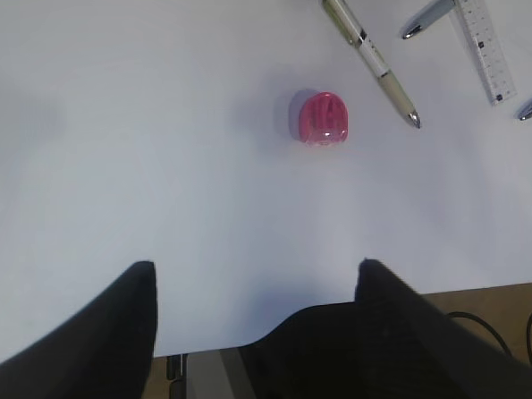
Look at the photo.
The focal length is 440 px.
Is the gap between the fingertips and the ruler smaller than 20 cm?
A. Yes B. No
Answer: B
